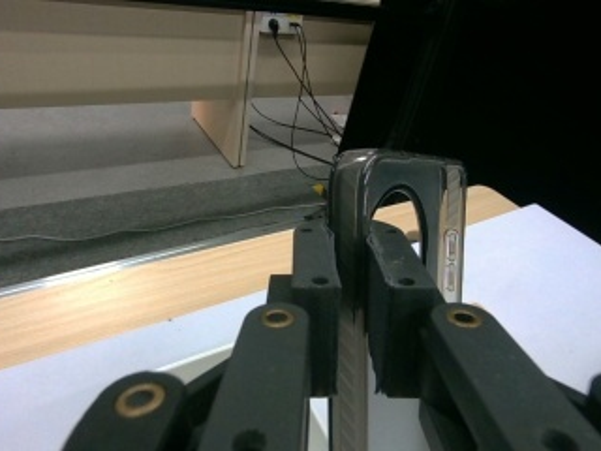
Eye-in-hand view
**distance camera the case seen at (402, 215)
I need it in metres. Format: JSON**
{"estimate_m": 0.613}

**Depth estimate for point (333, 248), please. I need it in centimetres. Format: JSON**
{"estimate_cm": 9.4}

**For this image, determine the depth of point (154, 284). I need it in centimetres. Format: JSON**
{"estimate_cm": 43.0}

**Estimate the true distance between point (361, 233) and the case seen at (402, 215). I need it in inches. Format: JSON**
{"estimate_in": 21.0}

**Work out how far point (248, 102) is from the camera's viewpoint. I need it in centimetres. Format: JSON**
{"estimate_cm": 171.1}

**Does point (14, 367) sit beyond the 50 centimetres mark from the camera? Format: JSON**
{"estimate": false}

